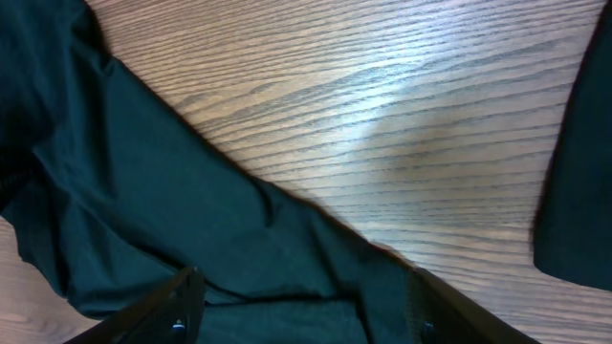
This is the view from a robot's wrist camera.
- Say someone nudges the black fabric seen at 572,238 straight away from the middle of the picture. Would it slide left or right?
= right
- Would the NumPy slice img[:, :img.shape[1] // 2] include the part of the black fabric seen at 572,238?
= no
